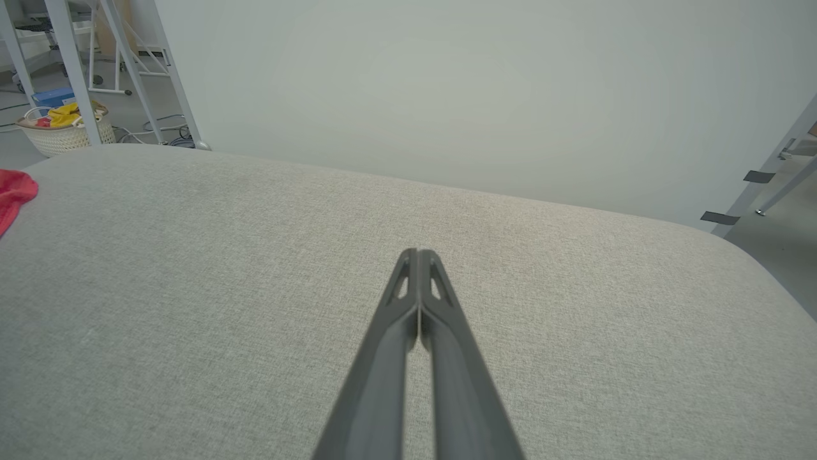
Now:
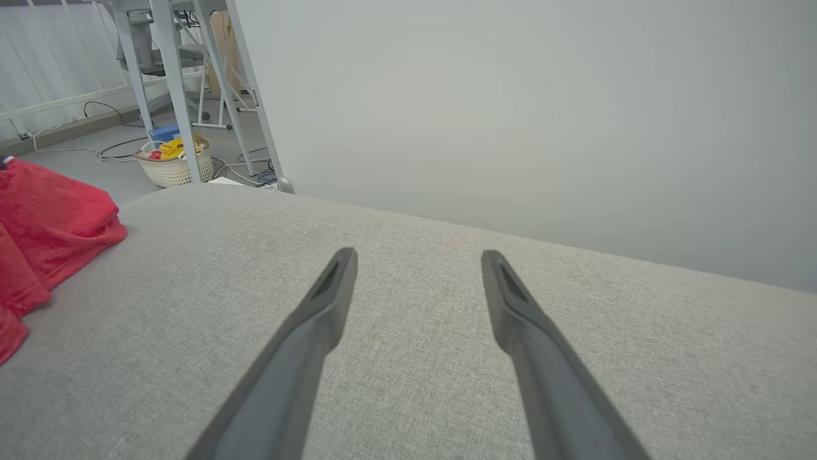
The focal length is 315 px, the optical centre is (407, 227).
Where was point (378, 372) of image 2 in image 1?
[304, 266]
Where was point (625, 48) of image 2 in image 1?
[498, 29]
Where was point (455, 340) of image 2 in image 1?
[362, 244]
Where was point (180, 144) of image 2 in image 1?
[73, 110]
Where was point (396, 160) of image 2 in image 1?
[317, 122]
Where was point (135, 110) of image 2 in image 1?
[7, 71]
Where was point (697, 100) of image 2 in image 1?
[551, 74]
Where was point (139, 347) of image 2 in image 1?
[90, 269]
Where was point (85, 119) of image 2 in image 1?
out of view
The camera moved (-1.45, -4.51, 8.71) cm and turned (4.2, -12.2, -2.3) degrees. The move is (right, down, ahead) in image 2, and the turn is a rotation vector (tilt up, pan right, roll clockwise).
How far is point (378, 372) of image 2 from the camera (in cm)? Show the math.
In image 1: (304, 266)
Lens distortion: small
Without the rotation = (304, 266) rotated by (-4.2, 12.2, 2.3) degrees = (372, 285)
Disparity in y = 285 - 372 = -87 px
Pixels from centre = 285 - 227 = 58 px
Depth = (focal length × move down - pixels from centre × move ahead) / disparity = (315 × (-4.51) - 58 × 8.71) / (-87) = (-1420.65 - 505.18) / (-87) = -1925.83 / (-87) = 22.1 cm
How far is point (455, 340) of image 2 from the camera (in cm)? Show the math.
In image 1: (362, 244)
Lens distortion: small
Without the rotation = (362, 244) rotated by (-4.2, 12.2, 2.3) degrees = (428, 267)
Disparity in y = 267 - 340 = -73 px
Pixels from centre = 267 - 227 = 40 px
Depth = (focal length × move down - pixels from centre × move ahead) / disparity = (315 × (-4.51) - 40 × 8.71) / (-73) = (-1420.65 - 348.4) / (-73) = -1769.05 / (-73) = 24.2 cm
